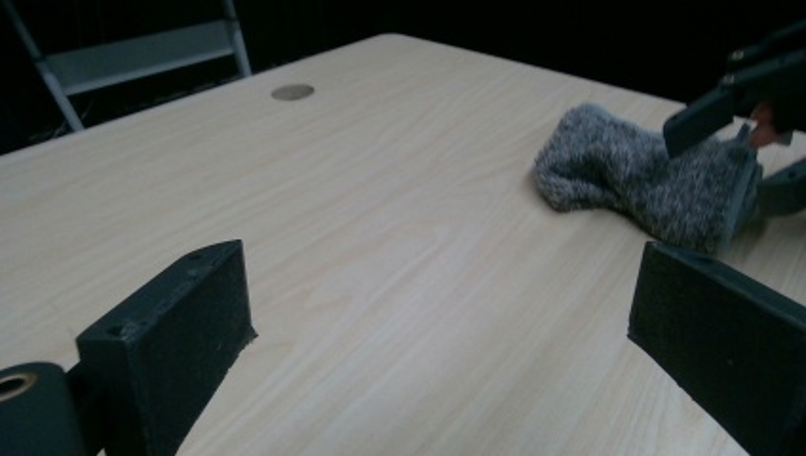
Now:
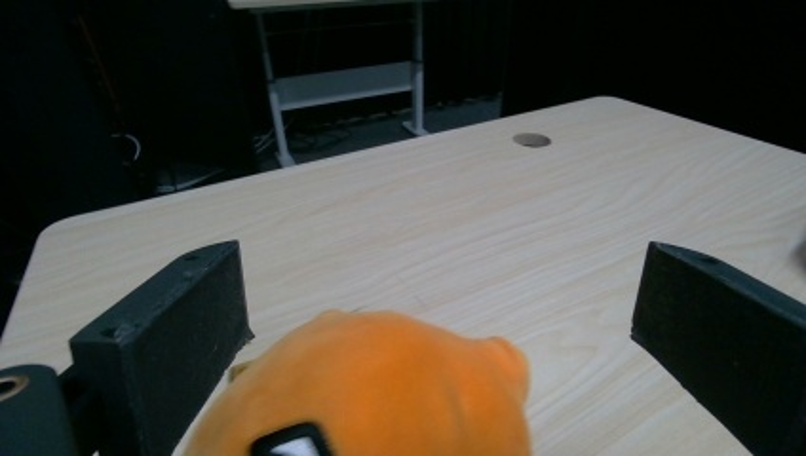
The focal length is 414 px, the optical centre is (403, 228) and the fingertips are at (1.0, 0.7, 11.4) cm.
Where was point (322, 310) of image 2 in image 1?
out of view
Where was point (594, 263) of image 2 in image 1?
[320, 230]
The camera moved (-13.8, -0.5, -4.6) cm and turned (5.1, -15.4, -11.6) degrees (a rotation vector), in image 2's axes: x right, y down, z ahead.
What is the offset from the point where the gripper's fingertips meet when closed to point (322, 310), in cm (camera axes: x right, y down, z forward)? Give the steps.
Match in image 1: out of view, so can't triangulate
Depth ≈ 30.4 cm
Right of the camera = (x - centre x) · depth / focal length = (322 - 403) · 30.4 / 414 = -5.9 cm
Down from the camera = (y - centre y) · depth / focal length = (310 - 228) · 30.4 / 414 = 6.0 cm
Offset = (right, down, depth) - fingertips = (-5.9, 6.0, 30.4) - (1.0, 0.7, 11.4) = (-6.9, 5.3, 19.0) cm
If I closed now, would that point be between the fingertips? no
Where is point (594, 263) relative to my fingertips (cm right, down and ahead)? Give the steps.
Match in image 1: (320, 230)
Lens distortion: small
Without the rotation = (320, 230) rotated by (-5.1, 15.4, 11.6) degrees = (429, 261)
Shift in x = 429 - 594 = -165 px
Pixels from centre = 429 - 403 = 26 px
Depth = (focal length · move right - pixels from centre · move ahead) / shift = (414 · (-13.8) - 26 · (-4.6)) / (-165) = (-5713.2 - (-119.6)) / (-165) = -5593.6 / (-165) = 33.9 cm
Right of the camera = (x - centre x) · depth / focal length = (594 - 403) · 33.9 / 414 = 15.6 cm
Down from the camera = (y - centre y) · depth / focal length = (263 - 228) · 33.9 / 414 = 2.9 cm
Offset = (right, down, depth) - fingertips = (15.6, 2.9, 33.9) - (1.0, 0.7, 11.4) = (14.6, 2.2, 22.5) cm
If I closed now, would that point be between the fingertips? no
